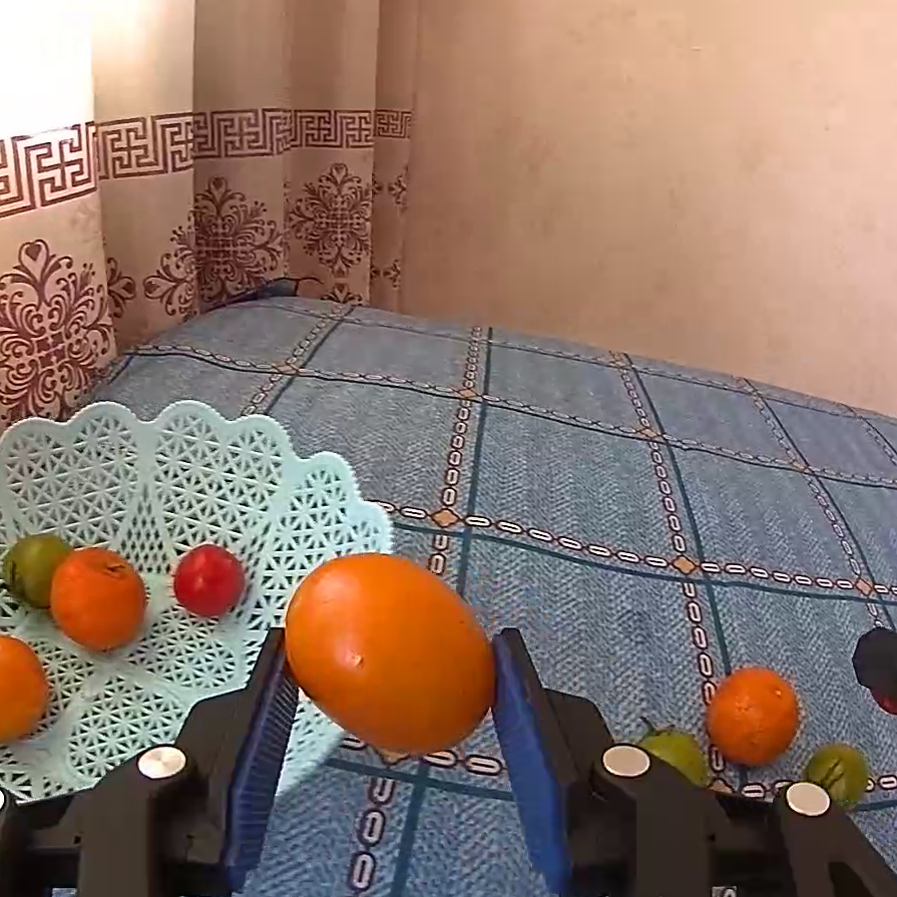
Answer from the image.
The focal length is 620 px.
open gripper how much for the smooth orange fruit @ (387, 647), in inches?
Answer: 1.7in.
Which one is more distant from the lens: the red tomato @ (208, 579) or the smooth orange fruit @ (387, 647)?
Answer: The red tomato.
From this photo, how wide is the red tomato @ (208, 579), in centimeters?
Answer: 2.8cm.
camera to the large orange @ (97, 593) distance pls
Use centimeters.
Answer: 20.3cm.
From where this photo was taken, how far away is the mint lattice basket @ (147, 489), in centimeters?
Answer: 27.2cm.
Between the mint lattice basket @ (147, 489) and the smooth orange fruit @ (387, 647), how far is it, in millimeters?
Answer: 204mm.
